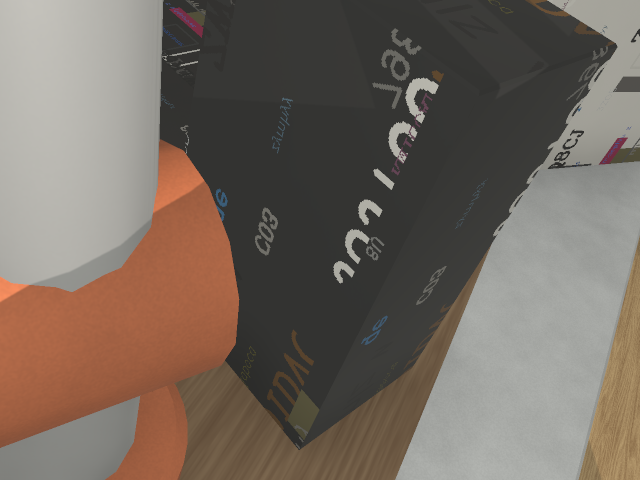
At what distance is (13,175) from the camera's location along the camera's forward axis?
0.105 meters

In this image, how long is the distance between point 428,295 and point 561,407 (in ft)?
0.391

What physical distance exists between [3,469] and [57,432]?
25mm

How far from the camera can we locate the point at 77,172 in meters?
0.108

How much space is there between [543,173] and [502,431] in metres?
0.210

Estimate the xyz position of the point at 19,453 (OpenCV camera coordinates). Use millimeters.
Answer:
(-72, 51, 156)

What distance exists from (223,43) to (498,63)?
0.084m

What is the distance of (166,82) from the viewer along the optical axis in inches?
14.48

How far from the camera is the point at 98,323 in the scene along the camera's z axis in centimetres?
12.5

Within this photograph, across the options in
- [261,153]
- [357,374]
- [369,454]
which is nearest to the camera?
[261,153]

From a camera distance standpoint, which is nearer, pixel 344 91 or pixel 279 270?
pixel 344 91

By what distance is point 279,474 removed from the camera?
0.770ft

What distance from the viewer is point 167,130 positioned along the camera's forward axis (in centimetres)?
33.8

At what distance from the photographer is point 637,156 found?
0.465 meters

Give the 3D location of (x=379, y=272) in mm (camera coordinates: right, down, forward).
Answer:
(16, 9, 177)

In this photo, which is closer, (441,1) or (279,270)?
(441,1)

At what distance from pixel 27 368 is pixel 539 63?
128 mm

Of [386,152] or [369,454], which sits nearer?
[386,152]

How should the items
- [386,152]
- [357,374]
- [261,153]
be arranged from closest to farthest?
[386,152]
[261,153]
[357,374]

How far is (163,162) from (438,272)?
100 millimetres

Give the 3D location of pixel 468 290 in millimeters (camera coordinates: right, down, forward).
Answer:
(75, 25, 329)

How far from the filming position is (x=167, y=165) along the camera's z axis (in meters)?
0.144

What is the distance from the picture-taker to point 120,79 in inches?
4.12
